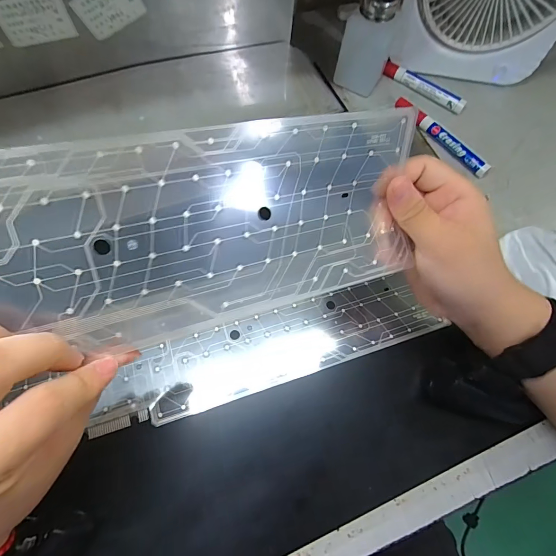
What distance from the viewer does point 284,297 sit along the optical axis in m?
0.215

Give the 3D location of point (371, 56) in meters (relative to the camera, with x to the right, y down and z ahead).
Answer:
(0.112, -0.266, 0.403)

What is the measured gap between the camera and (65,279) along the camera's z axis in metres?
0.174

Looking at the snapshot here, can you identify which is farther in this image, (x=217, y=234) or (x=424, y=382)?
(x=424, y=382)

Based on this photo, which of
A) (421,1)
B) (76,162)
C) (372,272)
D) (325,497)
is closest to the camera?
(76,162)

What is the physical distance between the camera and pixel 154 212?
184 millimetres

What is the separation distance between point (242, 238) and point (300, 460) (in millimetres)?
182

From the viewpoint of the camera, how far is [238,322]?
30.6 cm

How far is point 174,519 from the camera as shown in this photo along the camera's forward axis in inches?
9.52

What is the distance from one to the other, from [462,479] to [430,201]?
220mm

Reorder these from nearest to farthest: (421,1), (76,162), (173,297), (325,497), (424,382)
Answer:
(76,162)
(173,297)
(325,497)
(424,382)
(421,1)

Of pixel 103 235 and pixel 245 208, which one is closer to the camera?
pixel 103 235

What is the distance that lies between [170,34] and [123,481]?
0.442 meters

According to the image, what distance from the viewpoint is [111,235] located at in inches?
7.04

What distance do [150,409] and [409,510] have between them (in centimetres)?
21.6

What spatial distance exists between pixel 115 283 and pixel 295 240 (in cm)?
10.9

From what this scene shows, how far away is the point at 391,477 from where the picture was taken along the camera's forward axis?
10.38 inches

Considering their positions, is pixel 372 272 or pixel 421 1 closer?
pixel 372 272

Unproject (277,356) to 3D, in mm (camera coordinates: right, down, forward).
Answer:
(-1, 69, 295)

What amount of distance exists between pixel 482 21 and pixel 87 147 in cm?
46.8

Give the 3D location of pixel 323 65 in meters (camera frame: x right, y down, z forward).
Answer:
(0.063, -0.295, 0.466)

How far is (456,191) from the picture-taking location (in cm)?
23.0

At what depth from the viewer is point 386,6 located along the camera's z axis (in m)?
0.361
